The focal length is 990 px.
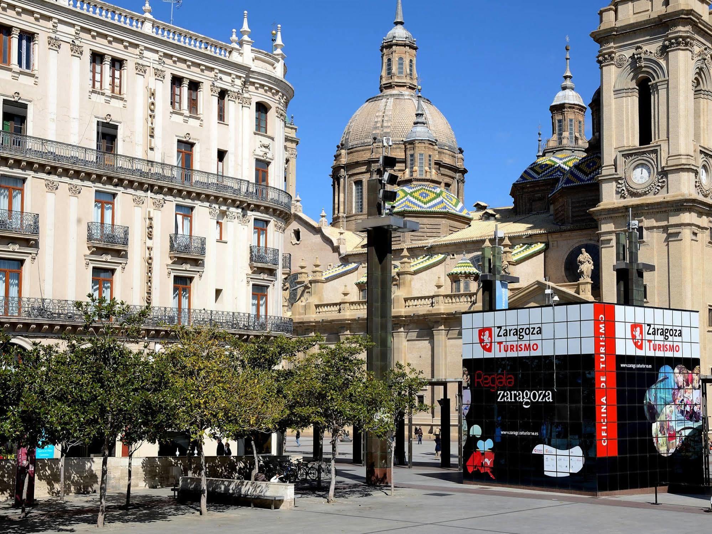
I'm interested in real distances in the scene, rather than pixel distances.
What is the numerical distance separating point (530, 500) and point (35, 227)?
20.1 meters

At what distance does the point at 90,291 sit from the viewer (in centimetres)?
3816

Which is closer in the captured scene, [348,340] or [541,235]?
[348,340]

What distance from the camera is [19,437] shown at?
2427cm

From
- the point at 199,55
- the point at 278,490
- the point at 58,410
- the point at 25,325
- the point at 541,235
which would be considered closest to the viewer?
the point at 58,410

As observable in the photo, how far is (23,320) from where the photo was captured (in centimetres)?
3538

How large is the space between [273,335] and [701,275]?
27833 millimetres

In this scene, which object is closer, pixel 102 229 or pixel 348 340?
pixel 348 340

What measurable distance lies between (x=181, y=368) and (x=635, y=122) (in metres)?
40.3

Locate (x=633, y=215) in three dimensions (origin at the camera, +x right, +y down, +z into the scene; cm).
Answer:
(1653, -308, 5891)

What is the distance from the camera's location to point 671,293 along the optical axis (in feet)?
187

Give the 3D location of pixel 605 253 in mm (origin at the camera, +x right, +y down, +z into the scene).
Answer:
(15189, -846, 60250)

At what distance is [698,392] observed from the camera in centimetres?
3638

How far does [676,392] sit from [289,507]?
1528 cm

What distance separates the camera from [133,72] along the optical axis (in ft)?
133

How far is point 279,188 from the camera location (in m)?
45.5

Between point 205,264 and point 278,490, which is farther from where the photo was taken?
point 205,264

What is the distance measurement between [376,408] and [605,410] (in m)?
7.78

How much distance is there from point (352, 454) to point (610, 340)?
21.5m

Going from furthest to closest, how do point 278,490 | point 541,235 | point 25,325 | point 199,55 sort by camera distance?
point 541,235 → point 199,55 → point 25,325 → point 278,490

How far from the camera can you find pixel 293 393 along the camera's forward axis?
30.7 meters

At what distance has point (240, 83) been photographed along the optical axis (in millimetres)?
44094

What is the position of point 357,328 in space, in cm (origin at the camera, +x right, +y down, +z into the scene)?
(13, 446, 7200)
